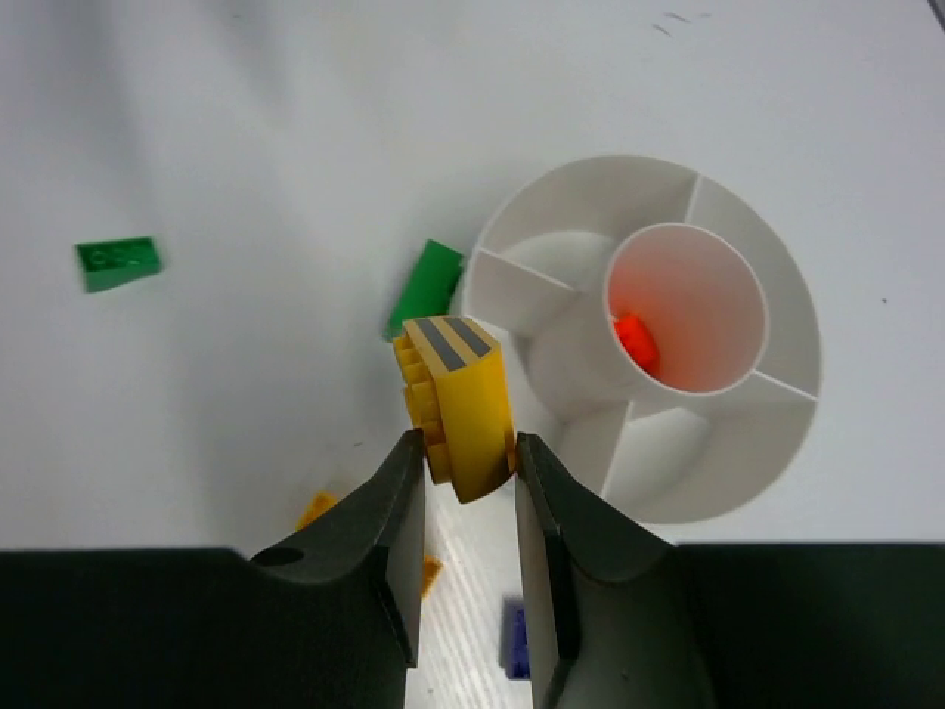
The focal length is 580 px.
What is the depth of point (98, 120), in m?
0.289
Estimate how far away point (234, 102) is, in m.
0.306
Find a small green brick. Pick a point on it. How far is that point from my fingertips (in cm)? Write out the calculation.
Where the fingertips would meet: pixel (472, 446), depth ≈ 14.9 cm
Small green brick: pixel (120, 262), depth ≈ 26.6 cm
Ahead = object depth − fingertip depth = 26.6 − 14.9 = 11.7 cm
Right of the fingertips ≈ -16.5 cm
Down from the fingertips ≈ -6.8 cm
Distance = √(ahead² + right² + down²) = √(11.7² + (-16.5)² + (-6.8)²) = 21.3 cm
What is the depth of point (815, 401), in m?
0.224
